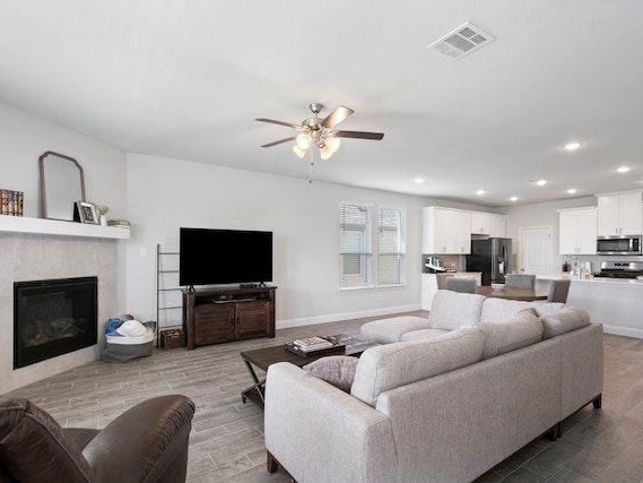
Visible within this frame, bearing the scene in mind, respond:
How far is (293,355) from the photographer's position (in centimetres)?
286

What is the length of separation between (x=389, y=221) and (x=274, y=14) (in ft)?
18.8

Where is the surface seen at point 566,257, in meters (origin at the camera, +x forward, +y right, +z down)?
(8.00, 5.62, 0.36)

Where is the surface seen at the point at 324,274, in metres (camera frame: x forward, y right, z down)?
(6.23, 0.06, 0.59)

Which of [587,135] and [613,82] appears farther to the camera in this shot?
[587,135]

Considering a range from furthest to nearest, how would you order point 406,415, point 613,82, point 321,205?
point 321,205
point 613,82
point 406,415

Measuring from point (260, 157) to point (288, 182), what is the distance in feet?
3.95

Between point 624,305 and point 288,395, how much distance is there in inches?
239

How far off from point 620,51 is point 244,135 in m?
3.16

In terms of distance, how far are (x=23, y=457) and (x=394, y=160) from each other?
15.2ft

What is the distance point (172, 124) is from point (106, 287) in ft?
7.03

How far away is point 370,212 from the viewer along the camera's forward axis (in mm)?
6946

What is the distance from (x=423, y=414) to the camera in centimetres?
155

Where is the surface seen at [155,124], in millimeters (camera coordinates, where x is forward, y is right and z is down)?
(3536, -1695, -1188)

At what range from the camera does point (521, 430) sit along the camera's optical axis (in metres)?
2.06

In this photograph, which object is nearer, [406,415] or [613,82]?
[406,415]

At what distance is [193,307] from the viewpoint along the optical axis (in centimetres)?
448

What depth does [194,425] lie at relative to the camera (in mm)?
2564

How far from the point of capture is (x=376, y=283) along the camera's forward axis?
6.96 metres

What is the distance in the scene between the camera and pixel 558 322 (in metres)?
2.51

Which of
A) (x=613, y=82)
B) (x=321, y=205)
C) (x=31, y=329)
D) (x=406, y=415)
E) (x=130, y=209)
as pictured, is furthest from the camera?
(x=321, y=205)

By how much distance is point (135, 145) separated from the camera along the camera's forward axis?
422 cm
